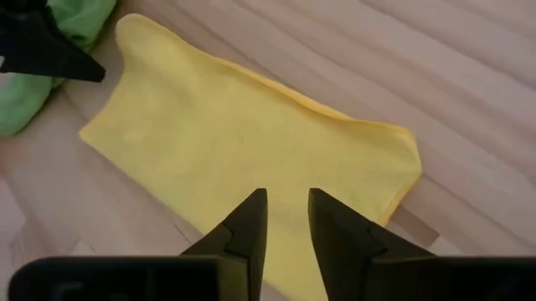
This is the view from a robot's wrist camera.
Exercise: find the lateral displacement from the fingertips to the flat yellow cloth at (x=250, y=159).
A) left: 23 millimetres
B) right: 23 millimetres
A
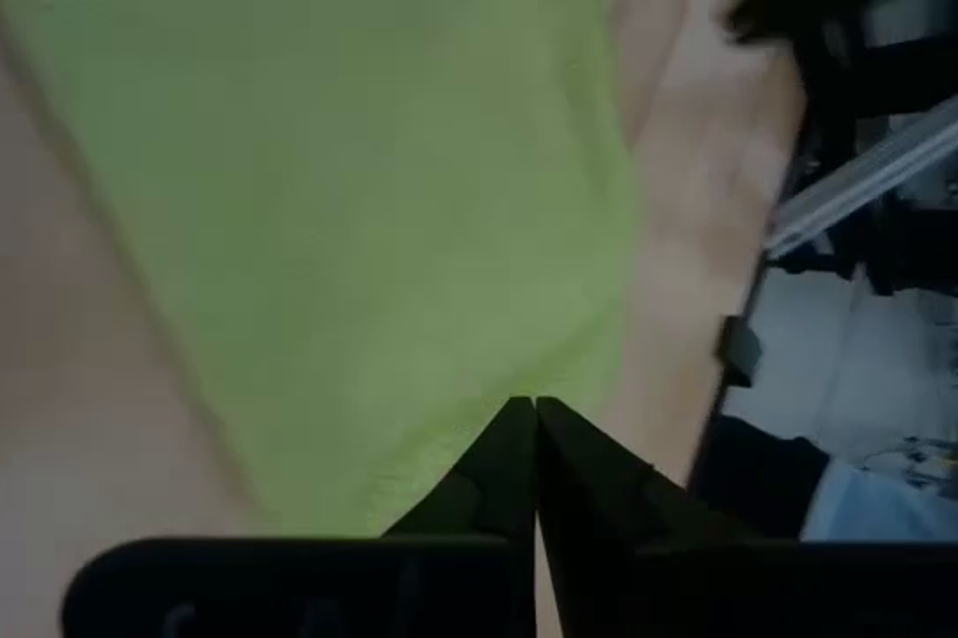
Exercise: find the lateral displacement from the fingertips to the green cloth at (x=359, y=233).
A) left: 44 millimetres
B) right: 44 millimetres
A
